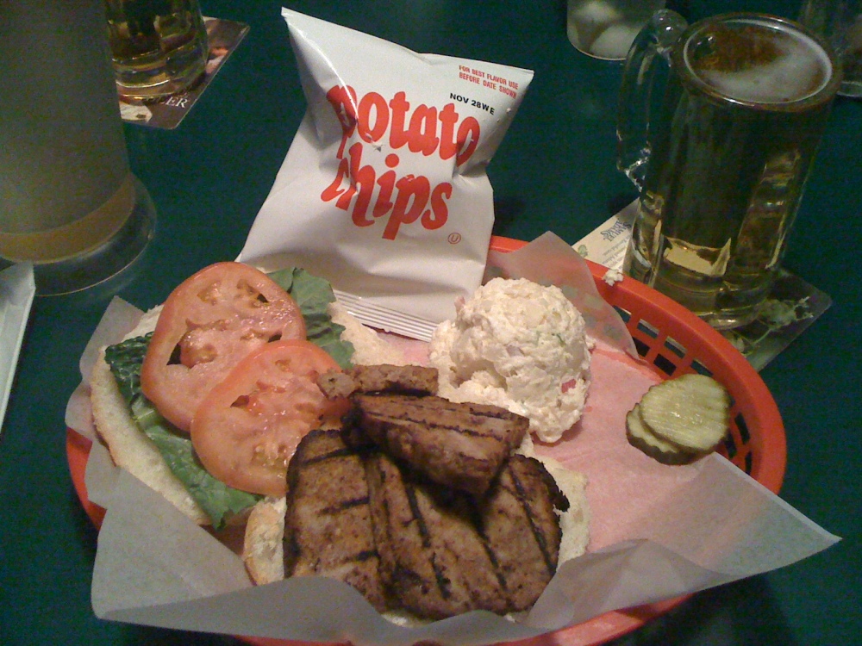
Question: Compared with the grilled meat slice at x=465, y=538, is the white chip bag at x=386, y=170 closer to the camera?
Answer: No

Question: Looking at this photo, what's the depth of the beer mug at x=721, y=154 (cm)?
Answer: 45.8 centimeters

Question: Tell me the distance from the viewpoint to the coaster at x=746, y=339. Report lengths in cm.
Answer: 52.5 centimeters

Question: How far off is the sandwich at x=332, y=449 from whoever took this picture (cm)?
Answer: 43.2 centimeters

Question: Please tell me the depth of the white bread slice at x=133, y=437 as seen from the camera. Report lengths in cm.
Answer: 46.2 centimeters

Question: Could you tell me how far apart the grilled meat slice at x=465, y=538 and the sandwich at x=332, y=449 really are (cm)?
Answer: 6.4 centimeters

